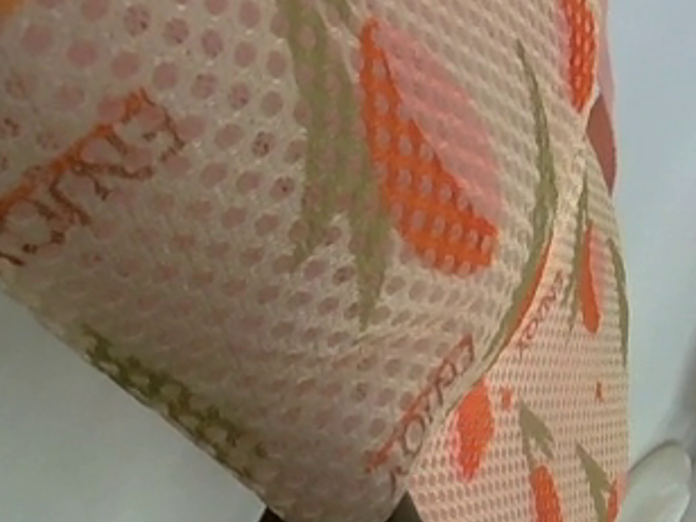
does the spot at (x=358, y=75) sit further than 6 cm away from the lens
True or false?

true

how far away is the spot at (x=437, y=453) from the spot at (x=358, y=75)
Answer in cm.

8.4 cm

Is it more than 40 cm from the camera to the spot at (x=21, y=407)? True or false?

false

Next: the spot at (x=177, y=484) or the spot at (x=437, y=453), which is closer to the camera?

the spot at (x=437, y=453)

At what distance from the camera does the spot at (x=64, y=394) appear, in cm?

18.5 cm

What's the depth of the spot at (x=550, y=157) in this frame, in cm?

12.7 cm

In this picture, how far from the camera is the spot at (x=202, y=421), in cm?

9.0 cm

What's the as-the-crow-flies distance from the spot at (x=64, y=394) to the spot at (x=21, y=407), in cm?

1.0 cm

